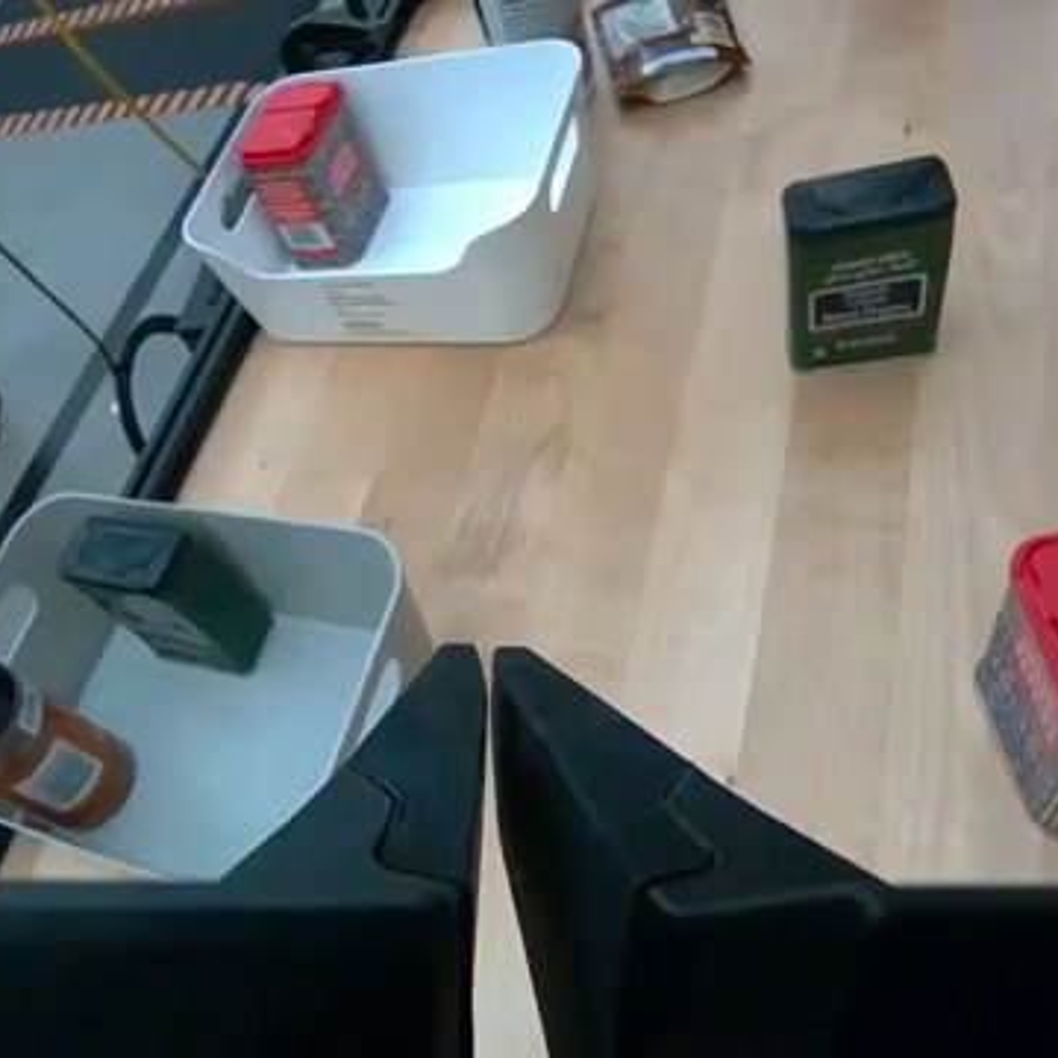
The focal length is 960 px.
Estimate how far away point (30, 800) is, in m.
0.380
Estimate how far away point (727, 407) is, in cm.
42.5
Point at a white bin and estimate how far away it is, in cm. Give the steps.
Position in the image: (430, 204)
Edge pixels: (387, 66), (387, 342)
Size in pixels = 342 − 66 = 276 px
Actual size ≈ 15.6 cm
Distance from the camera = focal length × actual size ÷ size in pixels = 960 × 15.6 ÷ 276 = 54.3 cm
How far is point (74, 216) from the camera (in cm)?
235.6
